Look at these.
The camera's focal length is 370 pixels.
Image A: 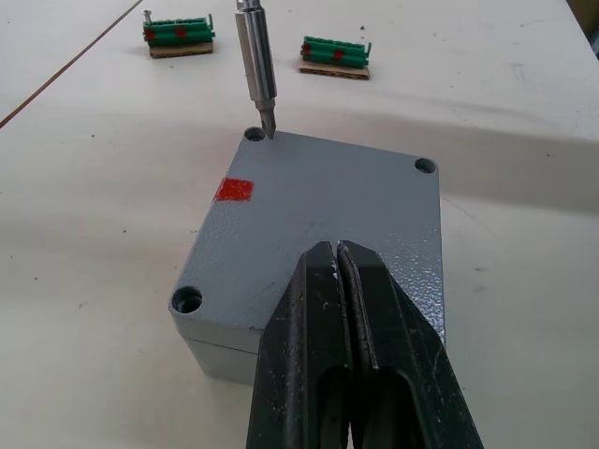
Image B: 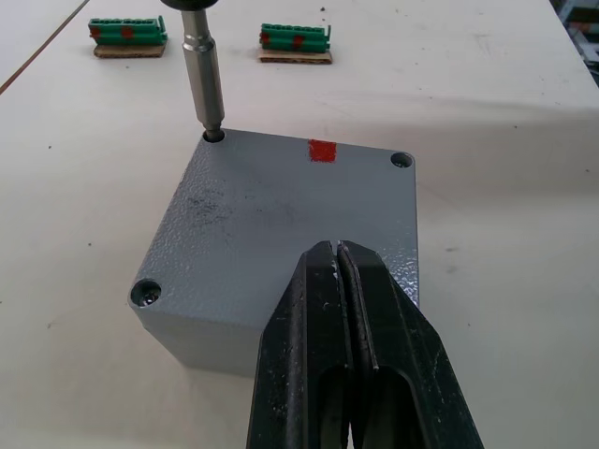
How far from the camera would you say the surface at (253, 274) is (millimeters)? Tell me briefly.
It's about 101 mm away.
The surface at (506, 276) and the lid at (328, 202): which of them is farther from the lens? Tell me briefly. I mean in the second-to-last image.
I'd go with the surface at (506, 276).
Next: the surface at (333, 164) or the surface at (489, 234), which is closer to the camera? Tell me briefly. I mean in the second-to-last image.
Should be the surface at (333, 164).
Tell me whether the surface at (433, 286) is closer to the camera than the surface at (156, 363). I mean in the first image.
yes
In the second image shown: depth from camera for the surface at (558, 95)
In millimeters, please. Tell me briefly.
254 mm.
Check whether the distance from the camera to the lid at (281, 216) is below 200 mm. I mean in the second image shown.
yes
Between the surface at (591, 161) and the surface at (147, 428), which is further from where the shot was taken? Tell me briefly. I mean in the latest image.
the surface at (591, 161)
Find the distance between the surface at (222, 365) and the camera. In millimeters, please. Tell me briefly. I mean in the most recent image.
Close to 125 mm.
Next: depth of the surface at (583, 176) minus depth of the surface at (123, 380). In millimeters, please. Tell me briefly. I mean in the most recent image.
Just about 76 mm.
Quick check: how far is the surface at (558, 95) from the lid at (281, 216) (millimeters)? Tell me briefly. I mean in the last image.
Around 251 mm, point to point.
